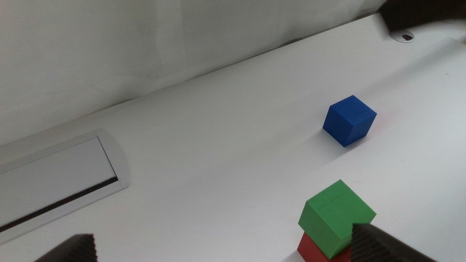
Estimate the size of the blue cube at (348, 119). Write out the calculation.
True size ≈ 6.4 cm
Endpoints: (334, 138), (362, 102)
Size in pixels = sqrt((362 - 334)^2 + (138 - 102)^2) = 46 px
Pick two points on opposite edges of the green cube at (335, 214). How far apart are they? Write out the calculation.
True size ≈ 5.9 cm
Endpoints: (312, 238), (356, 194)
Size in pixels = sqrt((356 - 312)^2 + (238 - 194)^2) = 62 px
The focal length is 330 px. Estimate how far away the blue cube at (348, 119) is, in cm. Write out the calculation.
Distance = focal length * true size / size in pixels = 330 * 6.4 / 46 = 45.9 cm
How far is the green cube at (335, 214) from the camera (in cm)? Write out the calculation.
Distance = focal length * true size / size in pixels = 330 * 5.9 / 62 = 31.4 cm
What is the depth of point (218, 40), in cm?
57.1
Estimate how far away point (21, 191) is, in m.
0.432
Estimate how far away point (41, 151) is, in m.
0.479
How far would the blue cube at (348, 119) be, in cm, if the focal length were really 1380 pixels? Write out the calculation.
Distance = focal length * true size / size in pixels = 1380 * 6.4 / 46 = 192.0 cm
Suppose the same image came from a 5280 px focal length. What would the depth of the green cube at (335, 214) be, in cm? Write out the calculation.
Distance = focal length * true size / size in pixels = 5280 * 5.9 / 62 = 502.5 cm
